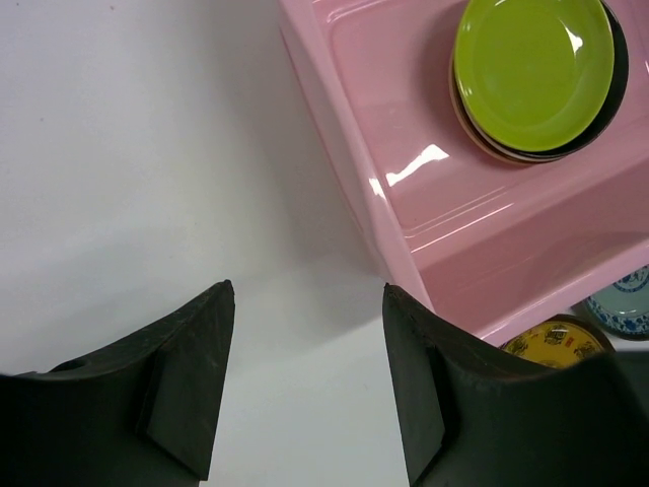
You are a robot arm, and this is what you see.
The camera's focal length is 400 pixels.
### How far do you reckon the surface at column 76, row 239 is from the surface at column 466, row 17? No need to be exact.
~362 mm

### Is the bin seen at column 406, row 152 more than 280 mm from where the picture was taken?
Yes

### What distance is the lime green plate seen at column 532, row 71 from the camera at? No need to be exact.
~345 mm

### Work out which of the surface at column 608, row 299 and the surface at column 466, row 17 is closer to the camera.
The surface at column 466, row 17

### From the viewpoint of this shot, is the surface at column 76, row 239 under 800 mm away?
Yes

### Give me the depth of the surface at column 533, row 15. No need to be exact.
~338 mm

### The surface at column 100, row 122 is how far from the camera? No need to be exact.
~316 mm

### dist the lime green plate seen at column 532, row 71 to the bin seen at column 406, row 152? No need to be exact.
~130 mm

